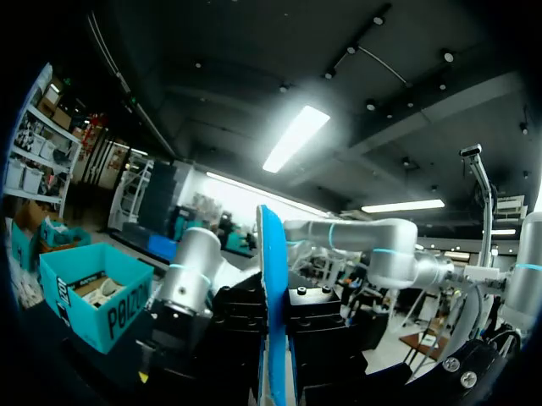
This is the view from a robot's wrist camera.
foreground pick, pixel (340, 126) vs pixel (367, 348) = pixel (367, 348)
nearer to lens (pixel (308, 101) / pixel (378, 326)) = pixel (378, 326)
dist pixel (260, 96) to pixel (340, 126) (metres) = 1.19
farther target (pixel (389, 161), pixel (260, 96)) = pixel (389, 161)
